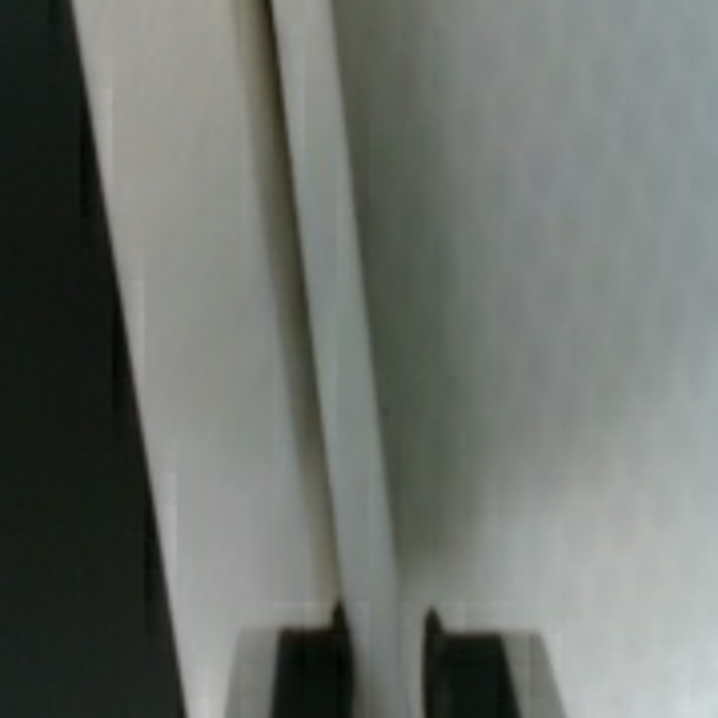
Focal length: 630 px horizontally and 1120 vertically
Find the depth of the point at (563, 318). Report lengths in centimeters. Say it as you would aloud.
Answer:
nine centimetres
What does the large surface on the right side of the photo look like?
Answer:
A plain, pale grey surface
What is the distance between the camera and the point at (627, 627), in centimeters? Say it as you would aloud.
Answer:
nine centimetres
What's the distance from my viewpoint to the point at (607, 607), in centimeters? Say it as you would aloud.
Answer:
nine centimetres
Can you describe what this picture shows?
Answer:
A close view of a long, pale strip running from the top down between two dark-tipped gripper fingers, with pale surfaces on both sides and a dark area at the left.
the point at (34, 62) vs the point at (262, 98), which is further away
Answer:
the point at (34, 62)
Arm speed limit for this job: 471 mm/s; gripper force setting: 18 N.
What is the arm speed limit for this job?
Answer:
471 mm/s
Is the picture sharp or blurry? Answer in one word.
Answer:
Blurry
